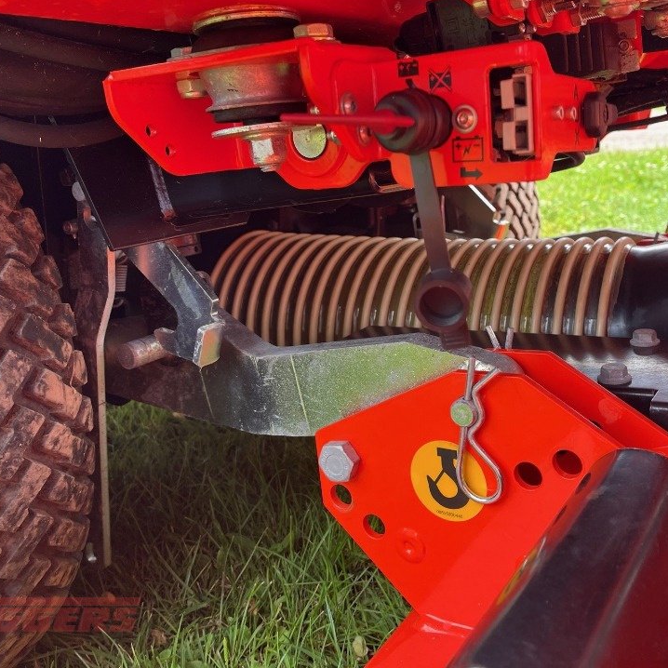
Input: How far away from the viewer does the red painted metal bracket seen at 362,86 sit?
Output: 79.3 cm
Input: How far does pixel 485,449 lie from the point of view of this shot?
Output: 79.7 cm
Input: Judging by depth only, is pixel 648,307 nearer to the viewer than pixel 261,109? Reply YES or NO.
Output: NO
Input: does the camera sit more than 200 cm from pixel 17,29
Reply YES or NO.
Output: NO
